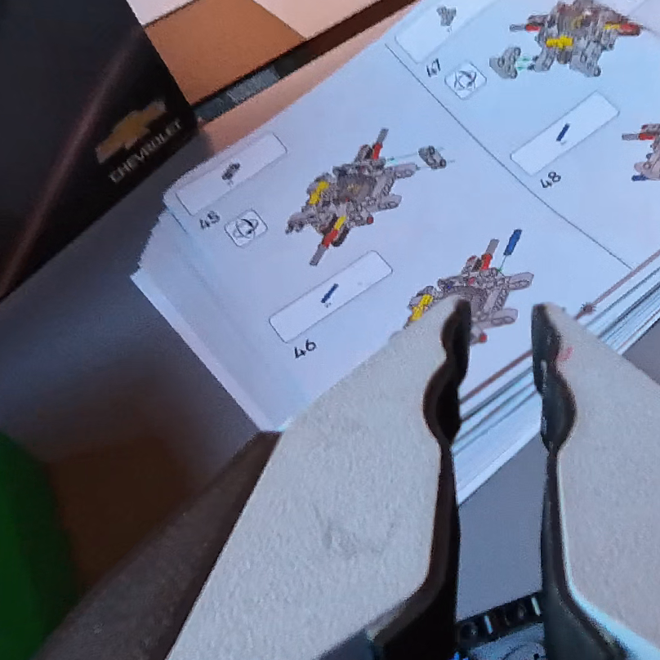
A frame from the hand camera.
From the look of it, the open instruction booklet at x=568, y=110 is 12 inches from the camera.
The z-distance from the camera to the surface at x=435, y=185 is 12 inches.
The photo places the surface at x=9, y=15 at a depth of 12 inches.
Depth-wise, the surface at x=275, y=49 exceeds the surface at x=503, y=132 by 4 inches.
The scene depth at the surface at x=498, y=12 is 13 inches.
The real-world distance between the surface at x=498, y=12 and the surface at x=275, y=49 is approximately 6 inches.
